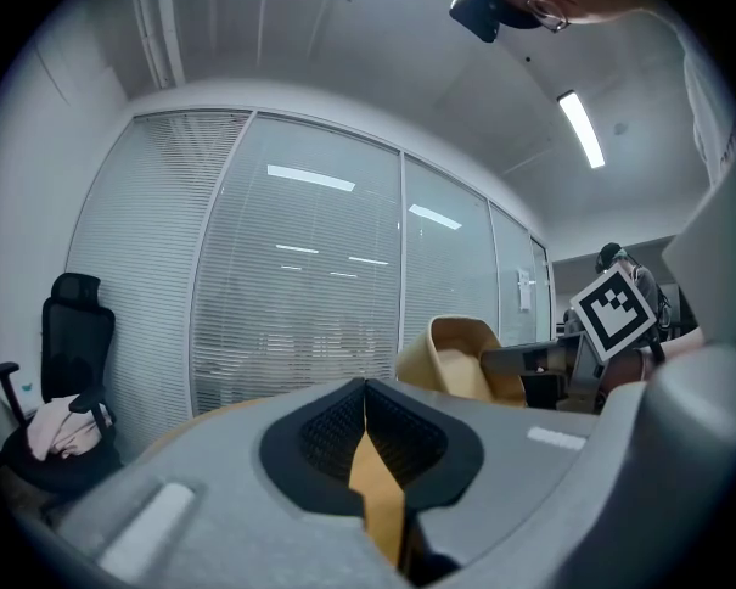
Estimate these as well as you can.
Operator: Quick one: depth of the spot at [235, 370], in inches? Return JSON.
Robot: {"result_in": 28.5}
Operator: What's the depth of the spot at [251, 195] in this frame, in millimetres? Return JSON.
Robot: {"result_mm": 816}
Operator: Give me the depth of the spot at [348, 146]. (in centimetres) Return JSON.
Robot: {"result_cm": 108.6}
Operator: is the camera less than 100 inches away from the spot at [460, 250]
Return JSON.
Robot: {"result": true}
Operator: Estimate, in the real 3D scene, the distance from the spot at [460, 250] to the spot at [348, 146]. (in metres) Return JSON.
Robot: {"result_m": 1.167}
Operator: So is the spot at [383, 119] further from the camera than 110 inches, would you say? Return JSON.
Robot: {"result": false}
